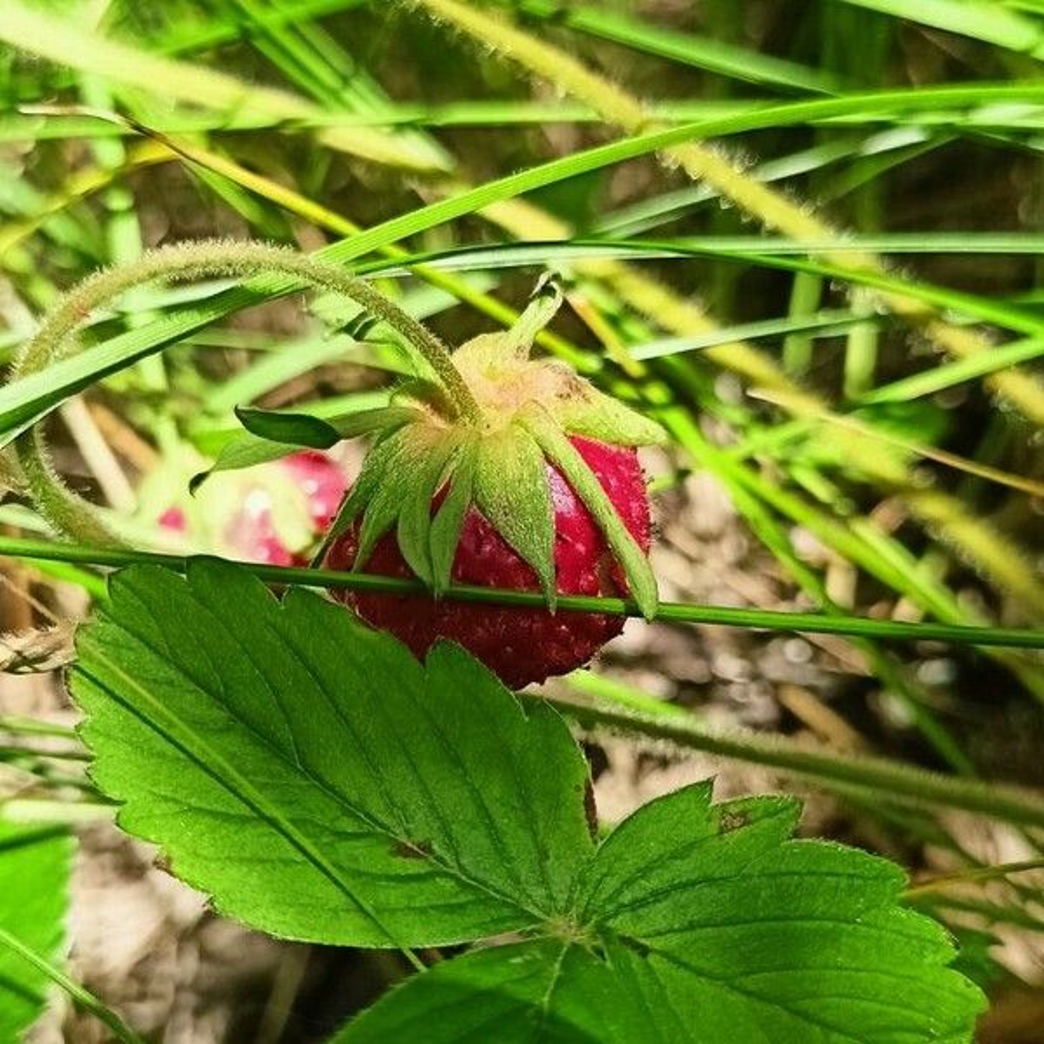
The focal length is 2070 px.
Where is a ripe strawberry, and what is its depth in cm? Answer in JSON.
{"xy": [495, 500], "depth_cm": 8.7}
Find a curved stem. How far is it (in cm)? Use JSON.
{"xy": [194, 268], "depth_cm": 8.4}
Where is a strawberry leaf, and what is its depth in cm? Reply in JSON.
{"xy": [702, 945], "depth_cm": 7.9}
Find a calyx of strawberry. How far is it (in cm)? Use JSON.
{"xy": [488, 458], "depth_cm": 8.8}
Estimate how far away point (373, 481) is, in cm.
8.9
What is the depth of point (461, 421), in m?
0.090
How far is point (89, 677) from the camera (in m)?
0.082
